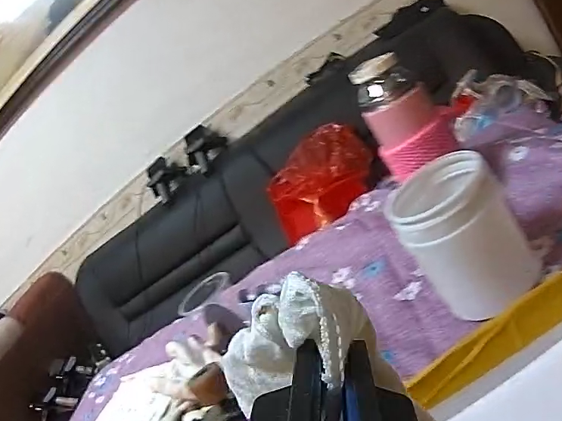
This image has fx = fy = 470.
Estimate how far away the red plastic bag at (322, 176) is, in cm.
135.8
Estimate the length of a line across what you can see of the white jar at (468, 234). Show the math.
True size ≈ 7.6 cm
Opposite edges: (420, 267), (508, 208)
Apparent size = sqrt((508 - 420)^2 + (267 - 208)^2) = 106 px
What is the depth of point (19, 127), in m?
1.64
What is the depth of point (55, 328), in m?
1.66
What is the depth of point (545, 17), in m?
1.30
